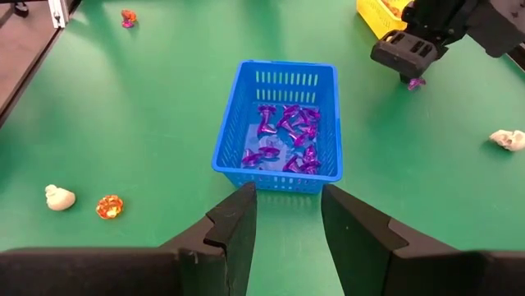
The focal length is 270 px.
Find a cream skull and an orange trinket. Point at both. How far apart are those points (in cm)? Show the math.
Cream skull: pixel (60, 197), depth: about 25.9 cm
Orange trinket: pixel (109, 206), depth: about 26.0 cm
Gap in the image plane: about 4.9 cm
Depth gap = 26.0 - 25.9 = 0.1 cm
Total distance = sqrt(gap in the image plane^2 + depth gap^2) = sqrt(4.9^2 + 0.1^2) = 4.9 cm
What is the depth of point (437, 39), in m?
0.29
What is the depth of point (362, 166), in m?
0.29
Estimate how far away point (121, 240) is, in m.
0.24
